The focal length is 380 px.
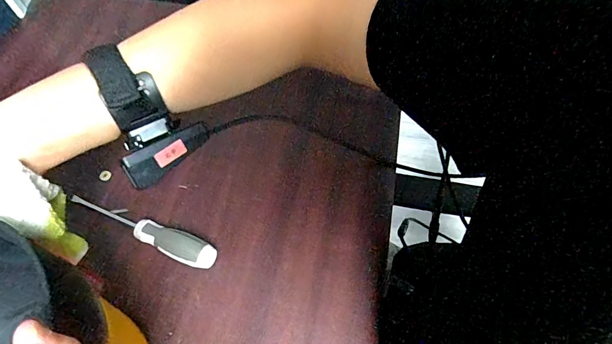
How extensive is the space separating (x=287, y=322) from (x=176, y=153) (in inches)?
7.41

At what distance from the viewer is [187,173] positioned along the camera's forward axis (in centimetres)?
44.6

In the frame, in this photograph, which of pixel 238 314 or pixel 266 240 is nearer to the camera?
pixel 238 314

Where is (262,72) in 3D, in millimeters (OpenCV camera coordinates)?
(-37, -83, 317)

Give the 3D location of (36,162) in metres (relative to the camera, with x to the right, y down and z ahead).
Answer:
(-0.181, -0.006, 0.254)

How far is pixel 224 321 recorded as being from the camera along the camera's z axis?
1.183ft

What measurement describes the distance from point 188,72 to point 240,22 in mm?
59

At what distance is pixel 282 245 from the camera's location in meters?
0.399

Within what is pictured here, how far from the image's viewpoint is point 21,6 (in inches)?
23.83

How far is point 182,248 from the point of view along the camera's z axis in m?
0.373

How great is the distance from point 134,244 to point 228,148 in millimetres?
146

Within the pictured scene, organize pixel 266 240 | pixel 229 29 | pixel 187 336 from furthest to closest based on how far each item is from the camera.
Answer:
pixel 266 240 > pixel 187 336 > pixel 229 29

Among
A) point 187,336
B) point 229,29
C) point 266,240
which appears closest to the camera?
point 229,29

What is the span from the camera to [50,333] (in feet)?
0.518

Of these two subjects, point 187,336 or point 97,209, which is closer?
point 187,336

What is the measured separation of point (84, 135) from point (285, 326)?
0.778 ft

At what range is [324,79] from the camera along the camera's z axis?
325mm

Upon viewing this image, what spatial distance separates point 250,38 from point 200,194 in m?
0.198

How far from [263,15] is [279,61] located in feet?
0.122

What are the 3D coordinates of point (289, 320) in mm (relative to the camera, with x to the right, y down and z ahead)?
(-16, 141, 360)

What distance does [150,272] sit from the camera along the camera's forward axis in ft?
1.268

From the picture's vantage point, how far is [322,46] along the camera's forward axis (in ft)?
0.988

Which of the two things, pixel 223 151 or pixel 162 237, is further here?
pixel 223 151
